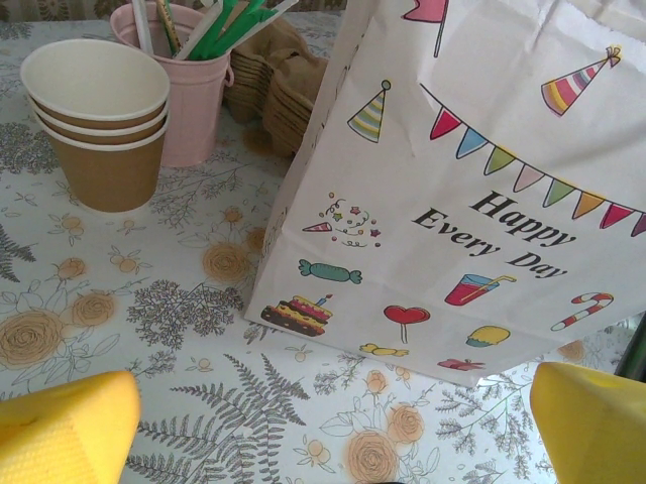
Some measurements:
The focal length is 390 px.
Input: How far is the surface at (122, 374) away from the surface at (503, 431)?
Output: 13.2in.
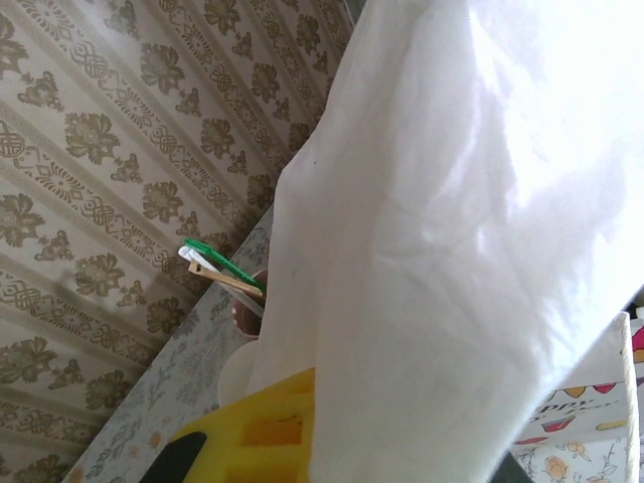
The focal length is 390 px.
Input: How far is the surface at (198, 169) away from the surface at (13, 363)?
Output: 14.6in.
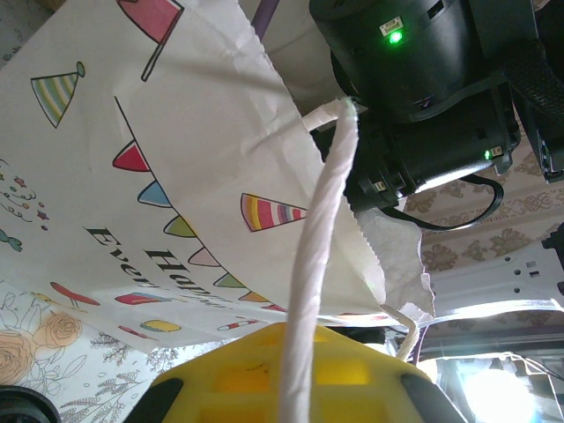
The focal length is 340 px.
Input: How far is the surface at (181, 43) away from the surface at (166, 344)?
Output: 10.4in.
